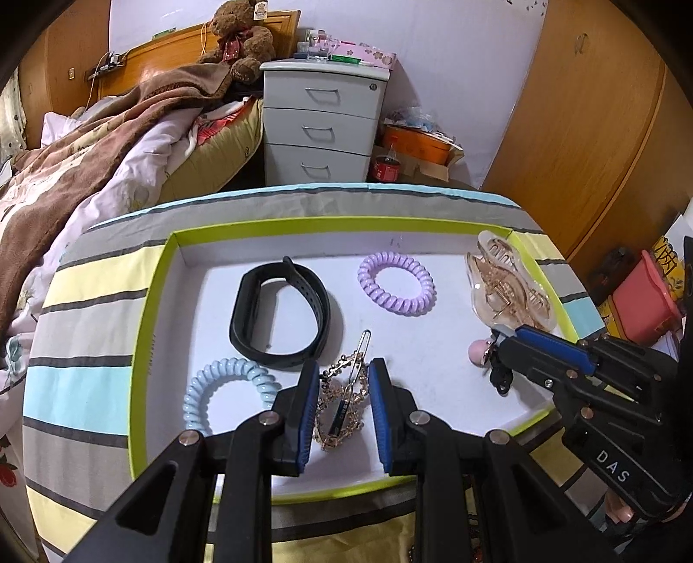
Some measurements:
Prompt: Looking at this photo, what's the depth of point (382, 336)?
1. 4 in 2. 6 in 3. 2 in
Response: 2.

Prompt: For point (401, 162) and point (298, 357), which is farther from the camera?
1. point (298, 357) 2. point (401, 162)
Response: 2.

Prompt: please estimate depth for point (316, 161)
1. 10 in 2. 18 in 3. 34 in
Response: 3.

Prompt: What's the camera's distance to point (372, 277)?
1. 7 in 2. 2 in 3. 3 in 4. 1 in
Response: 1.

